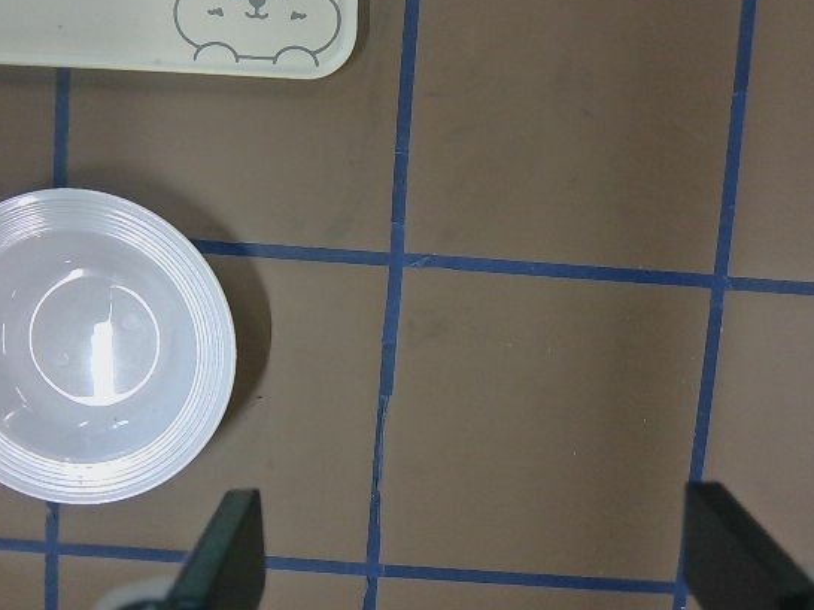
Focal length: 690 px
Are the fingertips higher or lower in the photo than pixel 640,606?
higher
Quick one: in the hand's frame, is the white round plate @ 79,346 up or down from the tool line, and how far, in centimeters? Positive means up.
-5.0
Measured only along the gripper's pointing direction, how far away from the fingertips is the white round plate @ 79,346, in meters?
0.342
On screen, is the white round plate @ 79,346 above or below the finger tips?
above
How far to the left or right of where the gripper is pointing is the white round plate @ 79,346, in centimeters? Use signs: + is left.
26.0
